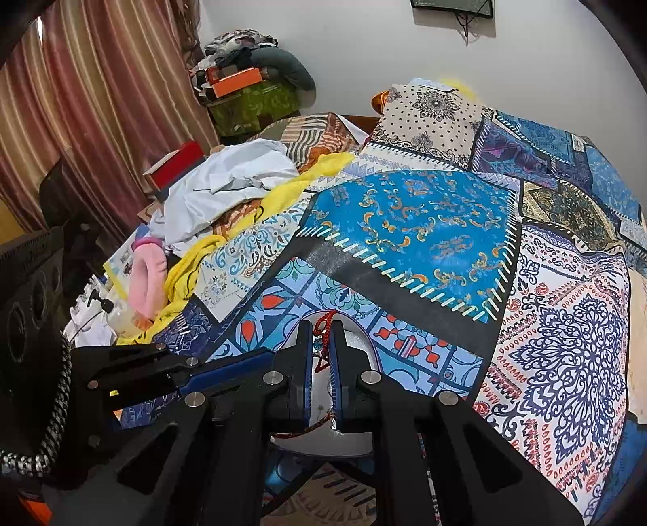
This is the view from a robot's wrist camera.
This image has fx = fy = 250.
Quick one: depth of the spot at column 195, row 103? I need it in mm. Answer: 1244 millimetres
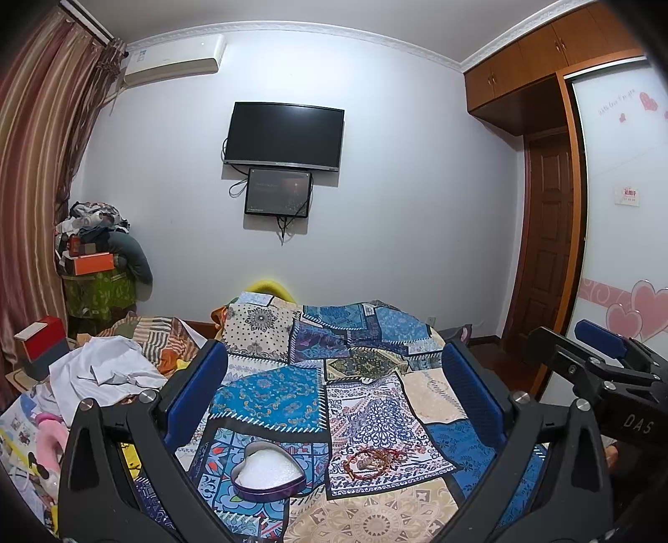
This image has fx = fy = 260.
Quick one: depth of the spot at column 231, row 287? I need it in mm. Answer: 1606 millimetres
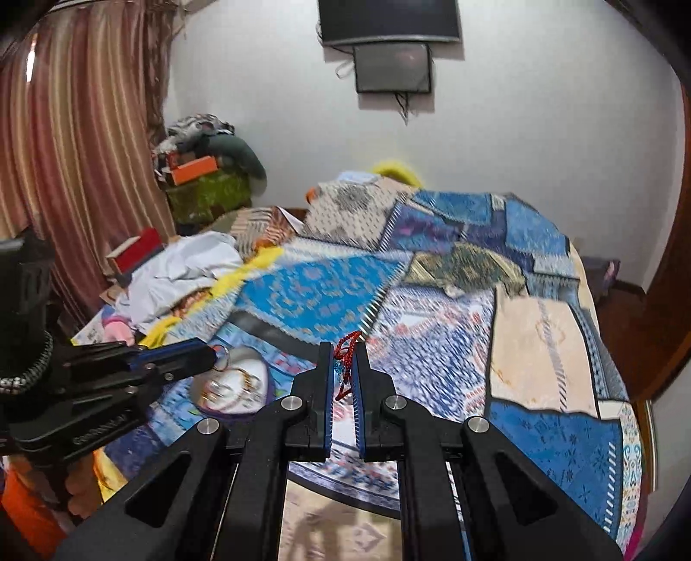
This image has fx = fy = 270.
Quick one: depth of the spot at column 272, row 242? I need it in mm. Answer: 1033 millimetres
